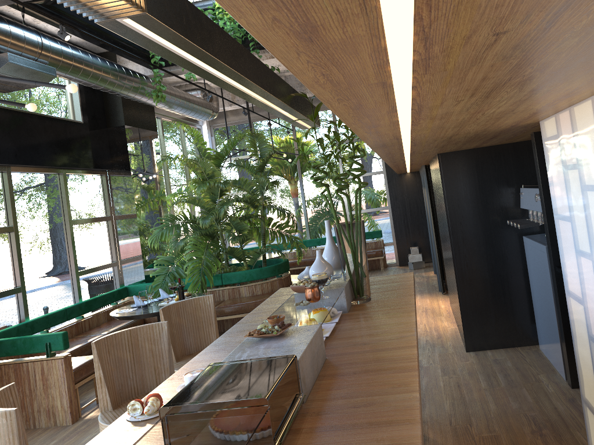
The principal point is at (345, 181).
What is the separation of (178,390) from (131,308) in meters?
4.60

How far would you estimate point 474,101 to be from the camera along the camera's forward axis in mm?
1927

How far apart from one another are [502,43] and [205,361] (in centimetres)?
206

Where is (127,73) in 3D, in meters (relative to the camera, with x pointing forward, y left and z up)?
(6.83, 2.89, 1.43)

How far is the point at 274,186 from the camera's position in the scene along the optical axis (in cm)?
775

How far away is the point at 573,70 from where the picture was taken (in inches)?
61.6

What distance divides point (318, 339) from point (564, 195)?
5.39 ft

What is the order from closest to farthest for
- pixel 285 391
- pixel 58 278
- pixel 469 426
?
pixel 285 391 → pixel 469 426 → pixel 58 278

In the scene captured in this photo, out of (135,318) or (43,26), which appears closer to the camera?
(135,318)

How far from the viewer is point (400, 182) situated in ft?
37.3

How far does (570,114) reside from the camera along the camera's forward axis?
8.51ft

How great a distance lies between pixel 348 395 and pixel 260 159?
22.1 ft

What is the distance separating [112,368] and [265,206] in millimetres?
5349

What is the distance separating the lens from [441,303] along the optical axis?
24.3ft

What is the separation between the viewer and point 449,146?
440 cm

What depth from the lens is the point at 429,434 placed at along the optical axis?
3599 mm

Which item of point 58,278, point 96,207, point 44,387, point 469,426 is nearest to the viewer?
point 469,426

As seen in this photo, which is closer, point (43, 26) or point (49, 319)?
point (49, 319)

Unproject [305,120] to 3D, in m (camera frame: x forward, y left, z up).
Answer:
(3.65, 0.29, 0.43)

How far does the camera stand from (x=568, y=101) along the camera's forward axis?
2.35 m

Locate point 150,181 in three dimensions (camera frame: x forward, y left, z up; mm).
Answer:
(8421, 3198, 5)

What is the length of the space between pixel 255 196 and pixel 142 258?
1939 mm

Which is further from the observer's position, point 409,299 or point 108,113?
point 108,113
